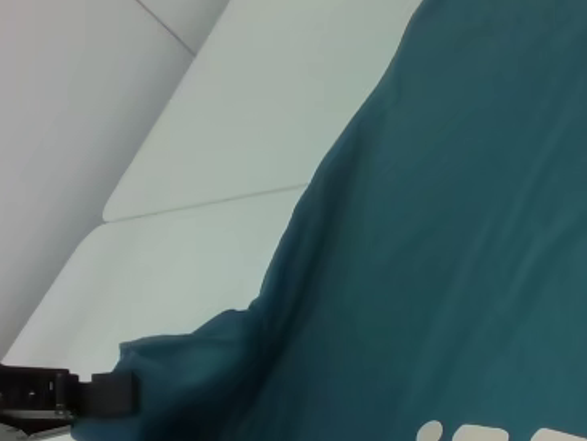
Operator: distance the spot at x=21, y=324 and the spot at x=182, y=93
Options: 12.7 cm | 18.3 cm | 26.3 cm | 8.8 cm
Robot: 26.3 cm
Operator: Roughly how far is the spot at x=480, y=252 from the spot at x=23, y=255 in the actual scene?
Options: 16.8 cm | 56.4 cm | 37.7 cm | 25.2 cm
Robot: 56.4 cm
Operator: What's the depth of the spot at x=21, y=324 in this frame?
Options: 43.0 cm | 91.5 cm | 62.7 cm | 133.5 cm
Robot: 91.5 cm
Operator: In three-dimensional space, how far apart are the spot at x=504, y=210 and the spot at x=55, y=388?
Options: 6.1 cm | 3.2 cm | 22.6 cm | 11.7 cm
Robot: 22.6 cm
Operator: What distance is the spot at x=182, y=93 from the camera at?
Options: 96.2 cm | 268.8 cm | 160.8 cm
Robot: 96.2 cm
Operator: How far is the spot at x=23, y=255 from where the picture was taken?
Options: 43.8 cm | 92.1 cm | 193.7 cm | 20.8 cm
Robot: 92.1 cm
